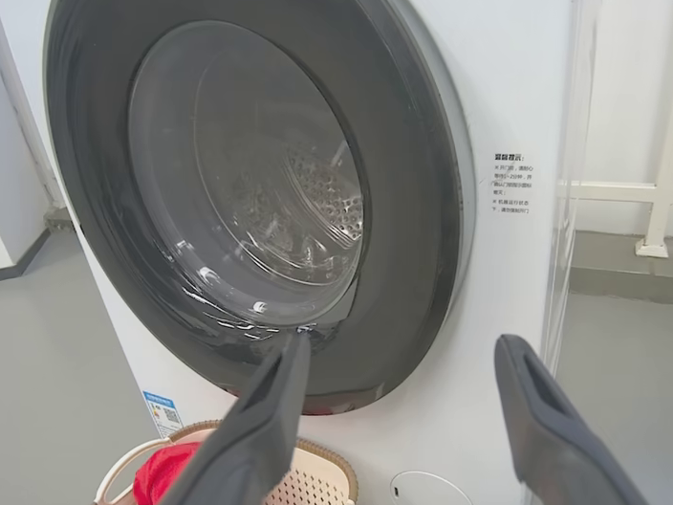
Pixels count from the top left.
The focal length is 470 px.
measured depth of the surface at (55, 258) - 1.605 metres
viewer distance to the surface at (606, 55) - 0.885 metres
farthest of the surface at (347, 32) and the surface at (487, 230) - the surface at (487, 230)
